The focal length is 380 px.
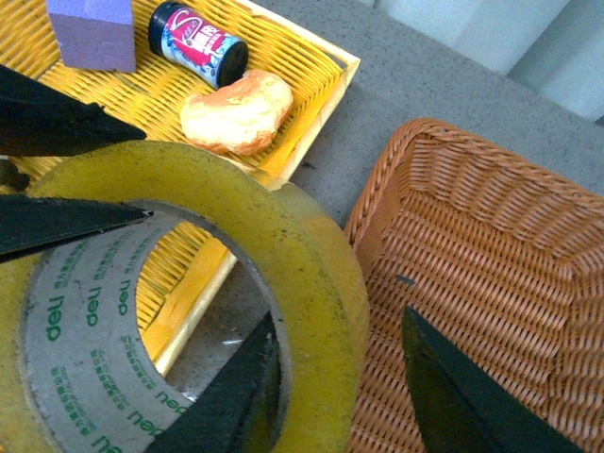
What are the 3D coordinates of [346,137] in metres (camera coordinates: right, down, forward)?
(0.042, -0.090, 0.360)

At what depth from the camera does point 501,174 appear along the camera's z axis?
0.302 m

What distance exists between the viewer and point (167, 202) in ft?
0.299

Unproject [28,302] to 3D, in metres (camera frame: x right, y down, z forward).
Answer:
(-0.076, 0.020, 0.104)

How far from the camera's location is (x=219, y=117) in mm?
289

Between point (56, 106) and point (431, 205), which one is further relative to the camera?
point (431, 205)

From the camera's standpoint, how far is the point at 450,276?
315 mm

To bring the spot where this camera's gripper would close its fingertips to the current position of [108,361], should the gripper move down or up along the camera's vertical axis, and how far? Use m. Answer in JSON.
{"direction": "down", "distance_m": 0.022}

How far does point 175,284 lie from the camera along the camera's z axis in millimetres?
296

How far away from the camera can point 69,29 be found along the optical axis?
29.2 cm

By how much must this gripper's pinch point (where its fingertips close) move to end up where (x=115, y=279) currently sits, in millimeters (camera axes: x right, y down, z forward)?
(-74, -5, 32)

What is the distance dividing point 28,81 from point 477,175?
30.7 centimetres

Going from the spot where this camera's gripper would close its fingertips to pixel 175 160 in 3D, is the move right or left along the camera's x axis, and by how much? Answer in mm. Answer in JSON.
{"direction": "left", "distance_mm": 39}

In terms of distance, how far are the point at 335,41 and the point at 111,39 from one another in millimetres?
217

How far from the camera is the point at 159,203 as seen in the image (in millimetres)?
92

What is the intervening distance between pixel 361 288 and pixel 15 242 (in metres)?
0.085

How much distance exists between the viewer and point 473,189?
32.0 centimetres

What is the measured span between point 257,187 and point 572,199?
0.300 metres

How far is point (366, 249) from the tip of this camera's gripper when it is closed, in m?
0.188

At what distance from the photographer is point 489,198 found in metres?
0.318

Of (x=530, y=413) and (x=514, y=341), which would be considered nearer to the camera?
(x=530, y=413)

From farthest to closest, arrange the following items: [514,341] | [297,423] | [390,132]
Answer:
1. [390,132]
2. [514,341]
3. [297,423]

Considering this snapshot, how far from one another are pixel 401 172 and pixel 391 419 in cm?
19.2

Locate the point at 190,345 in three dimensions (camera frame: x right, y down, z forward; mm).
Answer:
(-86, 87, 285)

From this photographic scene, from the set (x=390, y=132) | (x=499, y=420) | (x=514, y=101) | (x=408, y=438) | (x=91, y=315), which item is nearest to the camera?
(x=499, y=420)

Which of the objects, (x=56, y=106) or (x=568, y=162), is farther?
(x=568, y=162)

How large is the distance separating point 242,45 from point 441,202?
0.223m
